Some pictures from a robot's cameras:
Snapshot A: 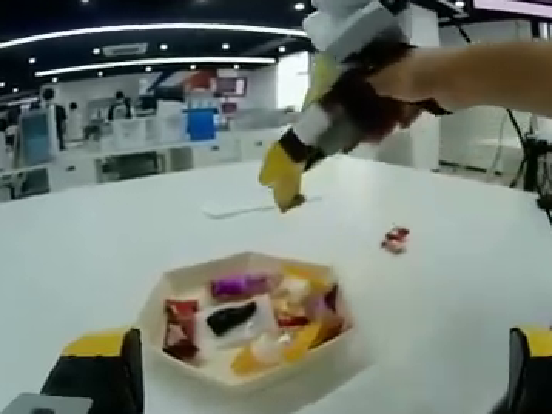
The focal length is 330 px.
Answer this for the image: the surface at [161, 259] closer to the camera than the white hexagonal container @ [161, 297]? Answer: No
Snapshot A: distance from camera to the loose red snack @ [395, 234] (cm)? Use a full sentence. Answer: The photo places the loose red snack @ [395, 234] at a depth of 47.8 centimetres.
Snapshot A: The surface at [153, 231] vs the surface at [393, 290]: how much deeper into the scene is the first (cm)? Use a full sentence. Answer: The extra depth of the surface at [153, 231] over the surface at [393, 290] is 23.9 centimetres.
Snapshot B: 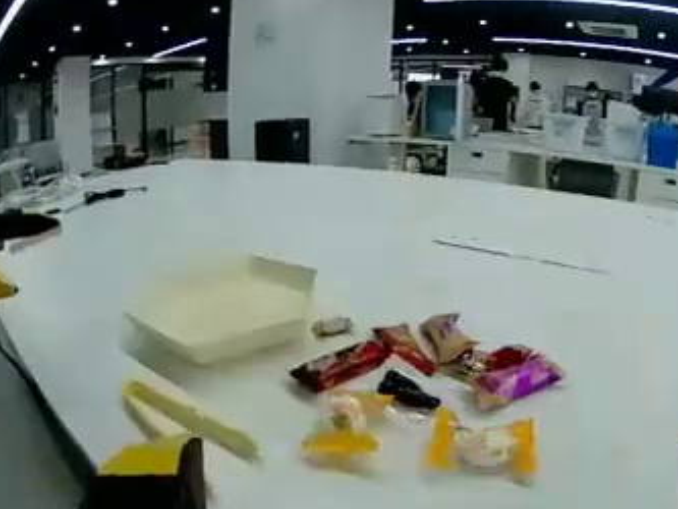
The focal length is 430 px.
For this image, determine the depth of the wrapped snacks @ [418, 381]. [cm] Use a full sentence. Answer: Relative to the camera, the wrapped snacks @ [418, 381] sit at a depth of 33.9 centimetres.
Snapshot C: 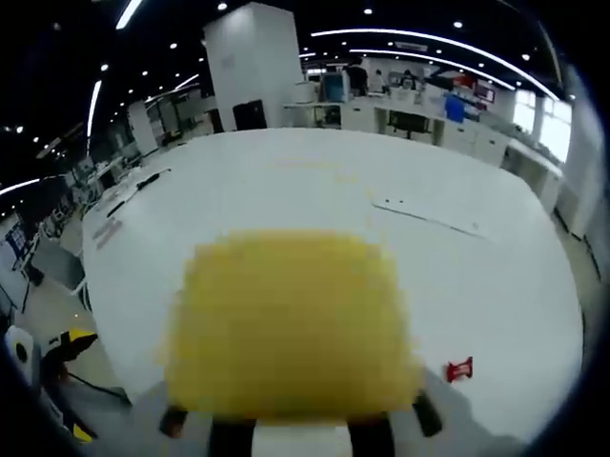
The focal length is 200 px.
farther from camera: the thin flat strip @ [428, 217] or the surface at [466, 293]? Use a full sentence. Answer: Given the thin flat strip @ [428, 217] and the surface at [466, 293], the farther one from the lens is the thin flat strip @ [428, 217].
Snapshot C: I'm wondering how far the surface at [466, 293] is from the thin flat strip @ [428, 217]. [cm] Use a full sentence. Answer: The vector from the thin flat strip @ [428, 217] to the surface at [466, 293] has a length of 19.0 centimetres.
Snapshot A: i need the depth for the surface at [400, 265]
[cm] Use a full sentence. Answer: The photo places the surface at [400, 265] at a depth of 41.0 centimetres.
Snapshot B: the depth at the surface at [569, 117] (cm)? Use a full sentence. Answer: The distance between the lens and the surface at [569, 117] is 211.1 centimetres.
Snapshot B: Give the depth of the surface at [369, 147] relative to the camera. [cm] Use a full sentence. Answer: The distance between the camera and the surface at [369, 147] comes out to 353.9 centimetres.
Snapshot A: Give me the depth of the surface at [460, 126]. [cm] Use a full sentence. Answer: Seen from the camera, the surface at [460, 126] lies at a depth of 421.4 centimetres.
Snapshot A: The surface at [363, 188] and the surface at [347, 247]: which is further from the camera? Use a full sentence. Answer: Of the pair the surface at [363, 188] and the surface at [347, 247], the one farther out is the surface at [363, 188].
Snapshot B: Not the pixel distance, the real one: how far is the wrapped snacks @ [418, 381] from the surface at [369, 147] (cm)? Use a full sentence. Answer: The actual distance between the wrapped snacks @ [418, 381] and the surface at [369, 147] is close to 335.7 centimetres.
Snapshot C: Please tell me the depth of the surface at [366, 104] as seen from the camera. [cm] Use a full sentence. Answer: The range from the camera to the surface at [366, 104] is 179.0 centimetres.
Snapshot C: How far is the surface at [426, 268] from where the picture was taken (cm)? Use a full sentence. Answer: The surface at [426, 268] is at a depth of 28.0 centimetres.
